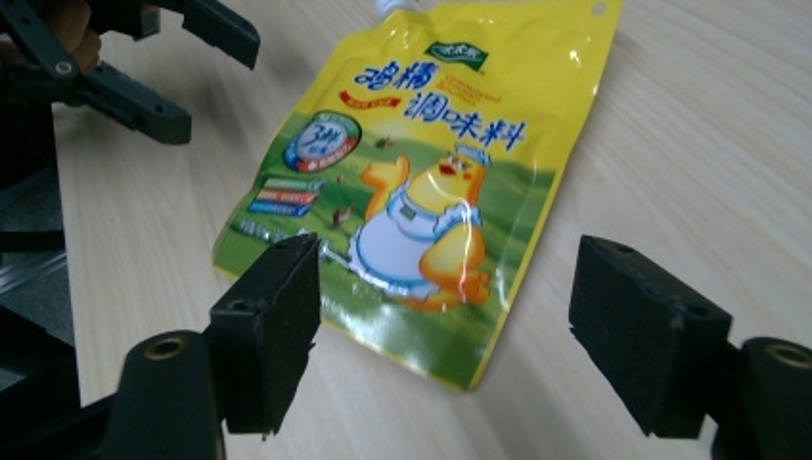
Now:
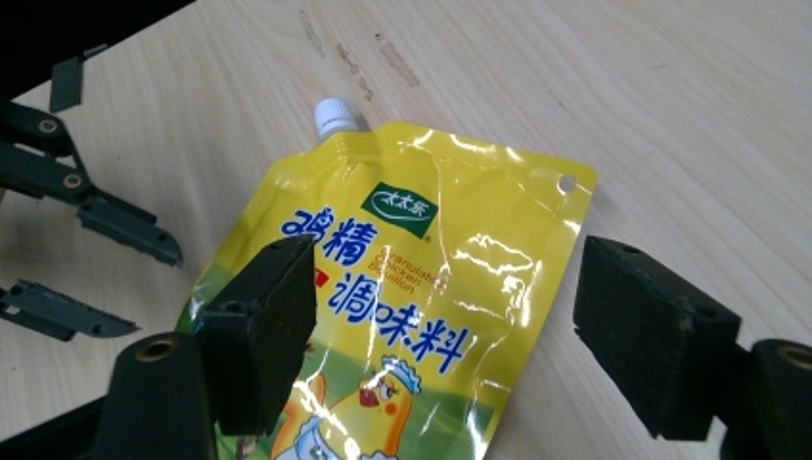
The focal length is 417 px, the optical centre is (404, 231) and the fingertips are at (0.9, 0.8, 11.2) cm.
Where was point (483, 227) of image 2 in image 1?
[528, 58]
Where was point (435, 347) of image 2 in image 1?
[499, 136]
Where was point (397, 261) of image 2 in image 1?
[459, 83]
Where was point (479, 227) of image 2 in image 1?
[525, 59]
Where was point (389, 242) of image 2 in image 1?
[451, 72]
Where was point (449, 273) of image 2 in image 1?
[503, 91]
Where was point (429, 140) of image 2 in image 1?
[475, 10]
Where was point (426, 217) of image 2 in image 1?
[478, 59]
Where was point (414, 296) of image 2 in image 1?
[476, 107]
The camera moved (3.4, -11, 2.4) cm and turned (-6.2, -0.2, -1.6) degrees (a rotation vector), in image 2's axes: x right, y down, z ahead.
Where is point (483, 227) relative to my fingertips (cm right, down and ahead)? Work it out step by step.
In image 1: (528, 58)
Lens distortion: small
With the camera's turn undone = (528, 58) rotated by (6.2, 0.2, 1.6) degrees = (542, 6)
Shift in y = 6 - 227 = -221 px
Pixels from centre = 6 - 231 = -225 px
Depth = (focal length × move down - pixels from centre × move ahead) / shift = (417 × (-11) - (-225) × 2.4) / (-221) = (-4587 - (-540)) / (-221) = -4047 / (-221) = 18.3 cm
Right of the camera = (x - centre x) × depth / focal length = (483 - 404) × 18.3 / 417 = 3.5 cm
Down from the camera = (y - centre y) × depth / focal length = (227 - 231) × 18.3 / 417 = -0.2 cm
From the fingertips = (right, down, depth) - fingertips = (3.5, -0.2, 18.3) - (0.9, 0.8, 11.2) = (2.6, -1.0, 7.1) cm
Between the fingers? no
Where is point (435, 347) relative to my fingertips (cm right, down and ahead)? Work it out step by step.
In image 1: (499, 136)
Lens distortion: small
With the camera's turn undone = (499, 136) rotated by (6.2, 0.2, 1.6) degrees = (507, 90)
Shift in y = 90 - 347 = -257 px
Pixels from centre = 90 - 231 = -141 px
Depth = (focal length × move down - pixels from centre × move ahead) / shift = (417 × (-11) - (-141) × 2.4) / (-257) = (-4587 - (-338.4)) / (-257) = -4248.6 / (-257) = 16.5 cm
Right of the camera = (x - centre x) × depth / focal length = (435 - 404) × 16.5 / 417 = 1.2 cm
Down from the camera = (y - centre y) × depth / focal length = (347 - 231) × 16.5 / 417 = 4.6 cm
From the fingertips = (right, down, depth) - fingertips = (1.2, 4.6, 16.5) - (0.9, 0.8, 11.2) = (0.3, 3.8, 5.3) cm
Between the fingers? no
